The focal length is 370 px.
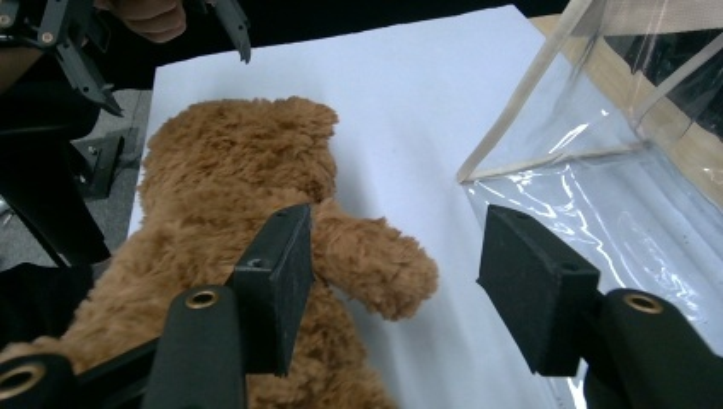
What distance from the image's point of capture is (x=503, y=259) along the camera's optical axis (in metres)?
0.089

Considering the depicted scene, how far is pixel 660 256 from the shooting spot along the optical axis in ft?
0.960

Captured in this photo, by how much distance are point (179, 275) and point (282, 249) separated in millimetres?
100

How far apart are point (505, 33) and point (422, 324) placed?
42.2 cm

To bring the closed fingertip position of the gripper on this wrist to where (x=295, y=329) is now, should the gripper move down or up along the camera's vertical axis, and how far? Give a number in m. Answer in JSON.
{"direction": "down", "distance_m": 0.022}

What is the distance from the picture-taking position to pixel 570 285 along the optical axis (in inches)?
2.65

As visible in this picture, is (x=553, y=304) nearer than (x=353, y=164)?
Yes

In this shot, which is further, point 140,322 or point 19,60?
point 19,60

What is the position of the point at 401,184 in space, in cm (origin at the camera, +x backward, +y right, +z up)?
(-35.0, 3.8, 1.8)

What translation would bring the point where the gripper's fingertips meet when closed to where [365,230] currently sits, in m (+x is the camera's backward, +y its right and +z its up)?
(-0.086, -0.006, -0.008)

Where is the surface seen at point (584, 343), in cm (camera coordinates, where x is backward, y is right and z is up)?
(-6.8, 4.1, -2.6)

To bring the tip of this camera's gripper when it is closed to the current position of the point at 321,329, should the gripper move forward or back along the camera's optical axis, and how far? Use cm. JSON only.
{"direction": "forward", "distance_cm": 5.2}

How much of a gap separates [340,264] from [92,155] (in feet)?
4.954

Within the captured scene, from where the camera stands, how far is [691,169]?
348mm

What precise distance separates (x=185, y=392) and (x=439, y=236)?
282mm

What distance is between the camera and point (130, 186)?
49.67 inches

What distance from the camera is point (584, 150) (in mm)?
366

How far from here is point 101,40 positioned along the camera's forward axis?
0.774 ft

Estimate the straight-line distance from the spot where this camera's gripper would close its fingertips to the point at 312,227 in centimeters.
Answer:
8.8

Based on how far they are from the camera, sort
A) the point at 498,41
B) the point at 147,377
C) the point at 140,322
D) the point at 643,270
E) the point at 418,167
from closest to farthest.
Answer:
the point at 147,377, the point at 140,322, the point at 643,270, the point at 418,167, the point at 498,41

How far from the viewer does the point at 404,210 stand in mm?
332

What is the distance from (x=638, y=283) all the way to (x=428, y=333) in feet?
0.546

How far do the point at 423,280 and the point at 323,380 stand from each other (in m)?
0.079

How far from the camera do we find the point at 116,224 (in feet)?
3.833

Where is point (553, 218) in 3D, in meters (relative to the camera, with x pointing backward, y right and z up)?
(-0.319, 0.166, -0.013)

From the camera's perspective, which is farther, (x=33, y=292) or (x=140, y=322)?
(x=33, y=292)

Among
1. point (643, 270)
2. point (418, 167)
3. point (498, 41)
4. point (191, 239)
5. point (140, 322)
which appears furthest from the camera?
point (498, 41)
